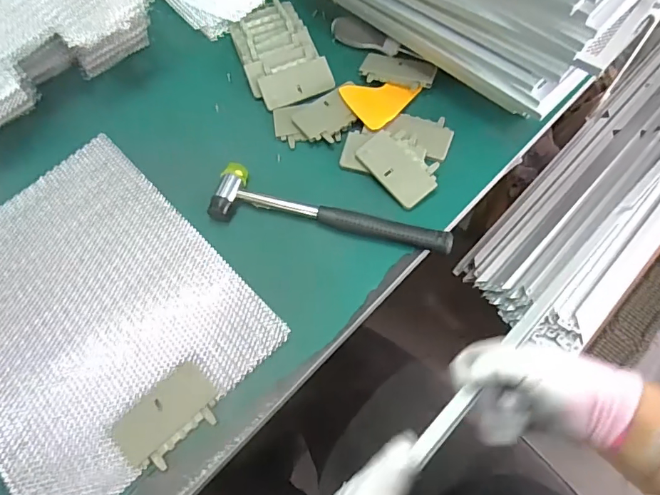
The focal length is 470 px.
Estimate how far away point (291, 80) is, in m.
0.544
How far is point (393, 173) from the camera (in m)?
0.484
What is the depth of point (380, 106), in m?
0.530
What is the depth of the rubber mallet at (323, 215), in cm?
47.4
